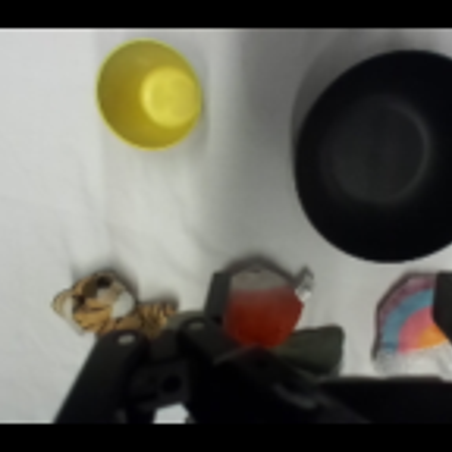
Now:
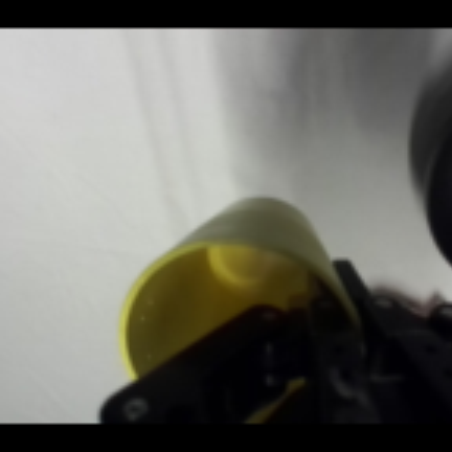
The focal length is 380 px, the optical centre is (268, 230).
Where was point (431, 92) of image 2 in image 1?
[309, 87]
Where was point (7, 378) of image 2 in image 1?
out of view
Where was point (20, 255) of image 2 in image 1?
out of view
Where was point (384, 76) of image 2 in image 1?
[273, 67]
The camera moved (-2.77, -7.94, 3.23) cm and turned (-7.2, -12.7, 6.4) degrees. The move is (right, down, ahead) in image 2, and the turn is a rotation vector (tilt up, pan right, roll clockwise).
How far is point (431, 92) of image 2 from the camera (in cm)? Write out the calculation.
In image 1: (309, 87)
Lens distortion: small
With the camera's turn undone = (309, 87) rotated by (7.2, 12.7, -6.4) degrees = (382, 12)
Parallax in y = 12 - 92 = -80 px
Pixels from centre = 12 - 230 = -218 px
Depth = (focal length · move down - pixels from centre · move ahead) / parallax = (380 · (-7.94) - (-218) · 3.23) / (-80) = (-3017.2 - (-704.14)) / (-80) = -2313.06 / (-80) = 28.9 cm
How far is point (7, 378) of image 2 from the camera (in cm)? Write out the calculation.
In image 1: out of view, so can't triangulate
Estimated depth ≈ 51.0 cm
